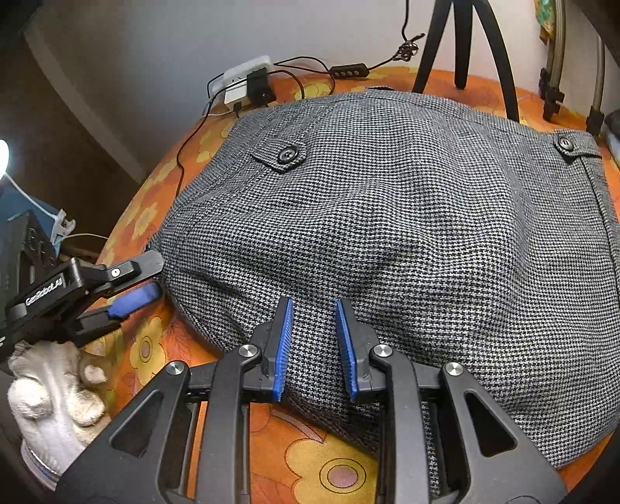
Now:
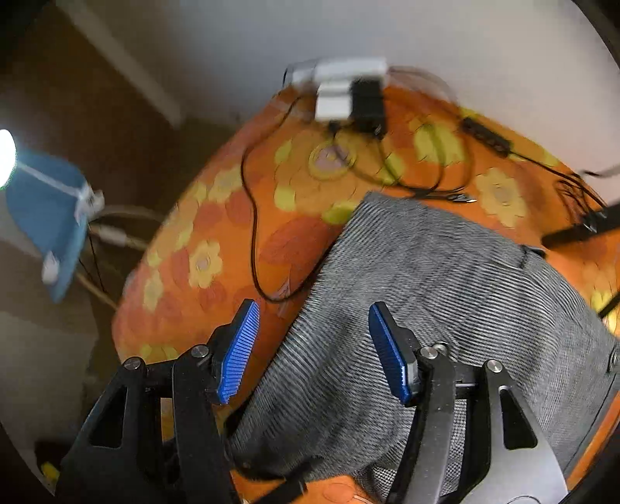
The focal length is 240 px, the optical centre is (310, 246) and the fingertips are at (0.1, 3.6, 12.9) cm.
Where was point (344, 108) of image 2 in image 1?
[243, 92]
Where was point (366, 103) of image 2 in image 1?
[256, 80]
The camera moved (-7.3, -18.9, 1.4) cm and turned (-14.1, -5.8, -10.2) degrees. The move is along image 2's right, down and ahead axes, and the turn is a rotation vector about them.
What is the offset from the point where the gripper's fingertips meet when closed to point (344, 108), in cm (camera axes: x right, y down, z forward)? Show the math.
In image 1: (243, 92)
Lens distortion: too large to triangulate
Estimated depth ≈ 25.6 cm
Right of the camera ≈ 4.1 cm
Down from the camera ≈ -16.7 cm
Offset = (right, down, depth) - fingertips = (4.1, -16.7, 25.6) - (0.1, 3.6, 12.9) = (4.0, -20.3, 12.7) cm
Would closing now pinch that exact spot? no
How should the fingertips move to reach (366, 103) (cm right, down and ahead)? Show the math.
In image 1: (256, 80)
Lens distortion: too large to triangulate
Estimated depth ≈ 24.5 cm
Right of the camera ≈ 6.7 cm
Down from the camera ≈ -17.1 cm
Offset = (right, down, depth) - fingertips = (6.7, -17.1, 24.5) - (0.1, 3.6, 12.9) = (6.6, -20.7, 11.6) cm
Would closing now pinch that exact spot? no
